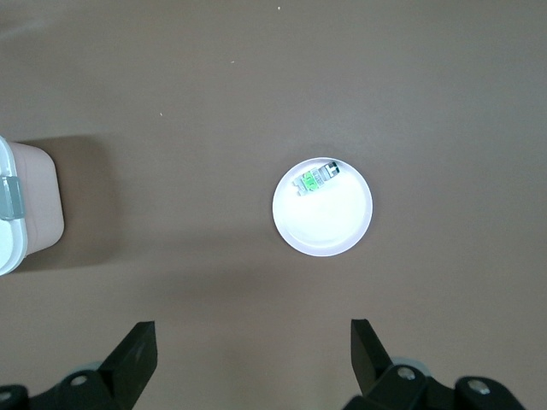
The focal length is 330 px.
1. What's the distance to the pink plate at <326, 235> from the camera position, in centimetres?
around 63.6 centimetres
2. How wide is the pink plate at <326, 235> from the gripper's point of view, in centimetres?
around 18.6 centimetres
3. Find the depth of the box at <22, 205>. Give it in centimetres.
around 50.9 centimetres
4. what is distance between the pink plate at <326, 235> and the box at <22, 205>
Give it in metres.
around 0.509 metres
